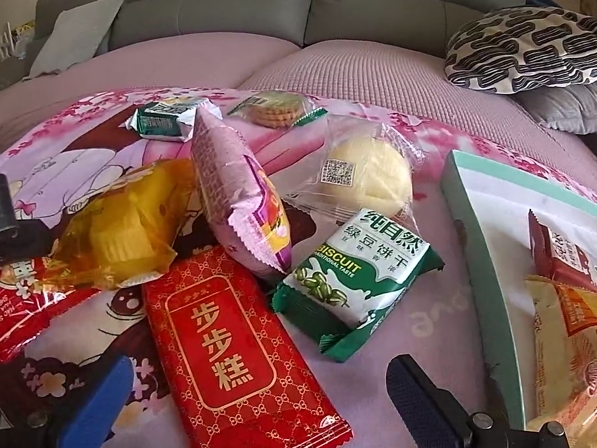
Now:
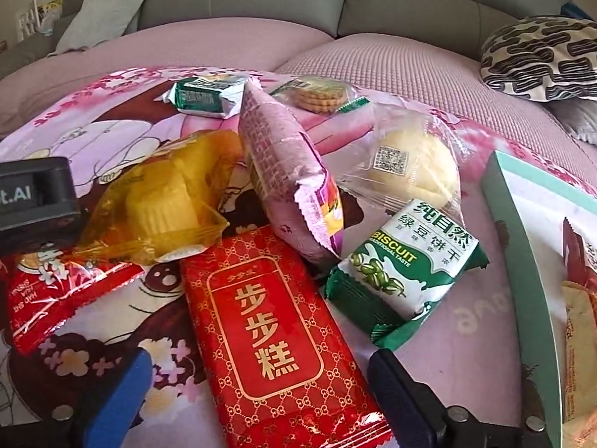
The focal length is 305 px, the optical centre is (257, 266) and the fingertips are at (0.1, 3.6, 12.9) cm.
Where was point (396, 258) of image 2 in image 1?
[339, 269]
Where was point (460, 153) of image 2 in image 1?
[413, 157]
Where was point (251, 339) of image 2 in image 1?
[208, 354]
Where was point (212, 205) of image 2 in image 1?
[167, 232]
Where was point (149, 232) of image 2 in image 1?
[110, 260]
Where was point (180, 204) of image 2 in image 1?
[136, 234]
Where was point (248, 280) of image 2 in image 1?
[202, 300]
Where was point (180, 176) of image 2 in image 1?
[135, 209]
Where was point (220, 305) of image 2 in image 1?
[178, 325]
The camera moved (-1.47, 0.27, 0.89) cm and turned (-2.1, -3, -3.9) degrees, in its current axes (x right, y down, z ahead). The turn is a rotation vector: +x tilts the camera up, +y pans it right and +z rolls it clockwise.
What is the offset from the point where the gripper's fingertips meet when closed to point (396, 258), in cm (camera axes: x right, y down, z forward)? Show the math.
Same point in image 1: (339, 269)
Lens distortion: too large to triangulate
Depth by eye ≈ 11.6 cm
Right of the camera ≈ 5.7 cm
Down from the camera ≈ -0.3 cm
From the fingertips = (right, down, depth) − fingertips = (5.7, -0.3, 11.6) − (0.1, 3.6, 12.9) = (5.6, -3.9, -1.3) cm
Between the fingers? no
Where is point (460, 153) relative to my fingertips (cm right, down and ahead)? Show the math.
Same point in image 1: (413, 157)
Lens distortion: too large to triangulate
Depth by eye ≈ 15.6 cm
Right of the camera ≈ 13.2 cm
Down from the camera ≈ -7.3 cm
From the fingertips = (right, down, depth) − fingertips = (13.2, -7.3, 15.6) − (0.1, 3.6, 12.9) = (13.1, -10.9, 2.7) cm
Between the fingers? no
